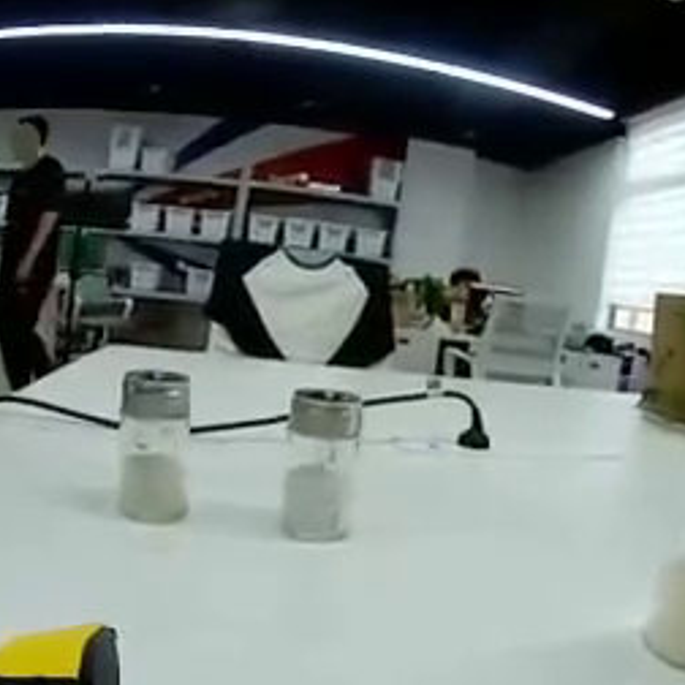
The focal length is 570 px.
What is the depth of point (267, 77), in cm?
439.5
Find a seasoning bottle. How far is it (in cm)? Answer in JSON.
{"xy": [327, 414], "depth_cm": 32.8}
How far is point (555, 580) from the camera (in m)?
0.323
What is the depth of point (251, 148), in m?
4.680
